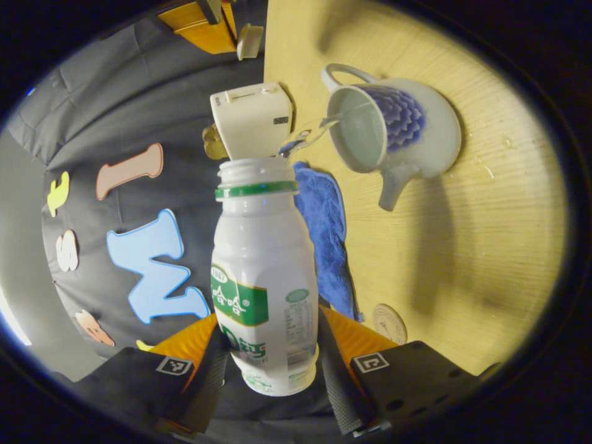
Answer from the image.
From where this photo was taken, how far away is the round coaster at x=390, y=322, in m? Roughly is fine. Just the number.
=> 0.25
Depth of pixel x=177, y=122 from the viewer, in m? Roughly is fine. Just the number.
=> 0.51
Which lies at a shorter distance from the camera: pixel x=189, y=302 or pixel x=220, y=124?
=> pixel x=220, y=124
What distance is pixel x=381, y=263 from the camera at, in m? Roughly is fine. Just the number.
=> 0.28
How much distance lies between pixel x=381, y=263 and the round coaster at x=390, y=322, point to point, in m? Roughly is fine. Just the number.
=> 0.11
